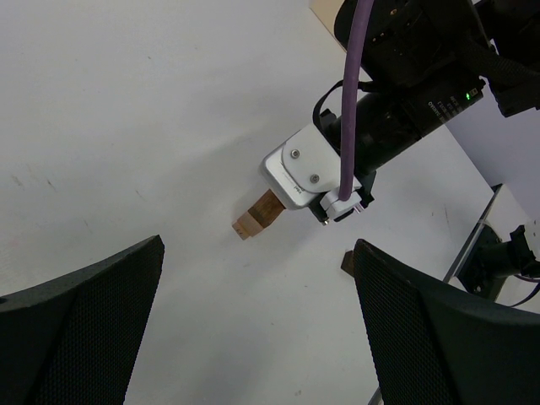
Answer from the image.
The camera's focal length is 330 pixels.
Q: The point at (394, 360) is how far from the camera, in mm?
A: About 99 mm from the camera.
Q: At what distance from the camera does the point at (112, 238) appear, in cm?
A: 35.1 cm from the camera.
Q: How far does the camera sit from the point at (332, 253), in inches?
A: Looks like 19.3 in.
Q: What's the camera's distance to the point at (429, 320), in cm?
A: Roughly 7.8 cm.
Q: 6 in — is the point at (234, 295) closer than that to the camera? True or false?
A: False.
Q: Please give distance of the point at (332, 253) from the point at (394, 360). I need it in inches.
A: Around 15.6 in.
